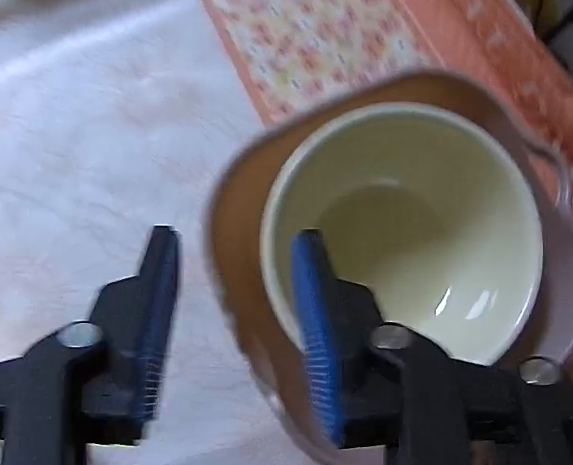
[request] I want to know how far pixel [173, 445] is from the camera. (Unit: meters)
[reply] 0.220
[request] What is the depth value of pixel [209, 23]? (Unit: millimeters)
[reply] 262
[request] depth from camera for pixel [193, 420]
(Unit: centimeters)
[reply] 22.4
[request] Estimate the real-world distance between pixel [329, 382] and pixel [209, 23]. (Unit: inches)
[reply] 9.3
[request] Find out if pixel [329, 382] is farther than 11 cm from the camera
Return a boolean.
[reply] false
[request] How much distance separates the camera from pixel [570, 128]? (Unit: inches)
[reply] 9.3
